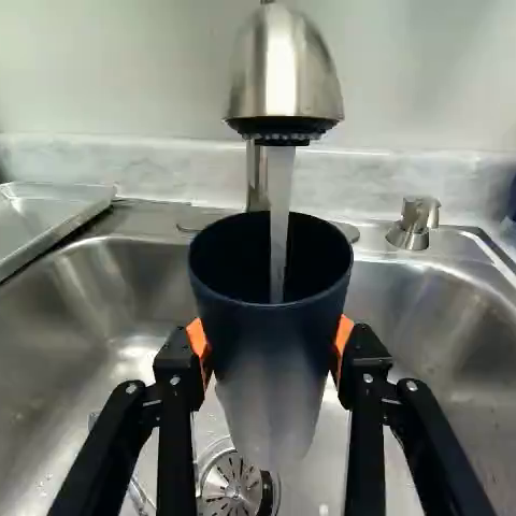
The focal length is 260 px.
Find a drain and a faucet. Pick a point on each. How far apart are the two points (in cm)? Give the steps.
Drain: at (235, 488), depth: about 31.2 cm
Faucet: at (407, 233), depth: about 33.1 cm
Offset in the image plane: about 38.3 cm
Depth offset = 33.1 - 31.2 = 1.9 cm
Total distance = sqrt(offset in the image plane^2 + depth offset^2) = sqrt(38.3^2 + 1.9^2) = 38.3 cm
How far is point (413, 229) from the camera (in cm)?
32.4
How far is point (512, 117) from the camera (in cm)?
33.7
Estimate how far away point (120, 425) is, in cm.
10.3
